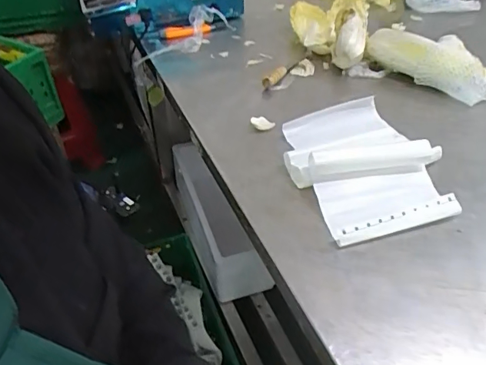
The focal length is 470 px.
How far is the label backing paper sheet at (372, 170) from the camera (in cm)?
83.0
